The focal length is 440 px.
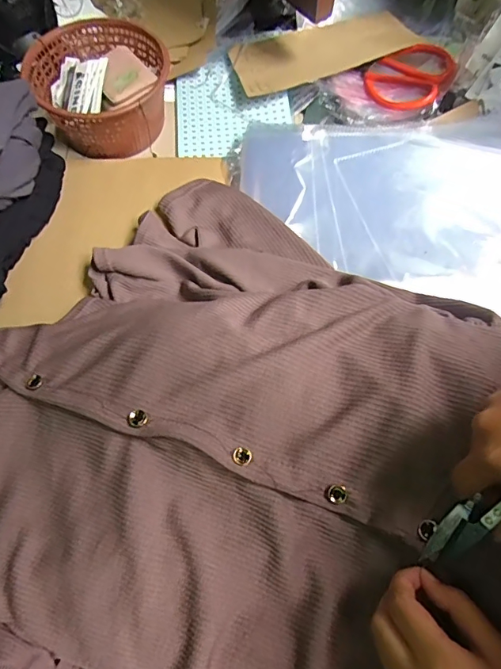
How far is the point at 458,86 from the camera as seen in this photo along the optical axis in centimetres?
58.0

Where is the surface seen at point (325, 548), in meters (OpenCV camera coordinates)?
(0.051, 0.144, 0.293)

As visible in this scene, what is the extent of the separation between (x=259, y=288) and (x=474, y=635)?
0.337m

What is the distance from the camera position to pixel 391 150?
57.5cm

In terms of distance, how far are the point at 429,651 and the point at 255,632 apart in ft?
0.366

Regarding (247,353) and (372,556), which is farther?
(247,353)

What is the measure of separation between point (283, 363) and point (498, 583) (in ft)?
0.629

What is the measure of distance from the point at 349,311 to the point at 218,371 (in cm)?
12.1

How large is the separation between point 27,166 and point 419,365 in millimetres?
485

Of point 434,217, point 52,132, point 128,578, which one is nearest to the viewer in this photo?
point 128,578

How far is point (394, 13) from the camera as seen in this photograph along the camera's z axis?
70.7 centimetres

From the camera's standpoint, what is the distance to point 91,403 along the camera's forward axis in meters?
0.318

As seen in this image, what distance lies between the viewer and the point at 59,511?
1.040 feet

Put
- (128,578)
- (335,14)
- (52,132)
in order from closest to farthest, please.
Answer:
(128,578) → (52,132) → (335,14)

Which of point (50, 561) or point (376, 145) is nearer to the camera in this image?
point (50, 561)

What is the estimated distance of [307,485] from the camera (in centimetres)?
30.0

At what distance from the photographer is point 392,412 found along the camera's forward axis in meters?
0.307

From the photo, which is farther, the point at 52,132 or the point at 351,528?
the point at 52,132

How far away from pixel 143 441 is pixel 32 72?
1.844 feet

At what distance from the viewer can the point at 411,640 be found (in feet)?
0.721

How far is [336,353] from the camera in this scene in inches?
13.26

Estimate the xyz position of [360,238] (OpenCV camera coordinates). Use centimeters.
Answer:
(13.4, -11.5, 53.6)

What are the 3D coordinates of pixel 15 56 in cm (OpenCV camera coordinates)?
(-34.2, -40.4, 65.4)
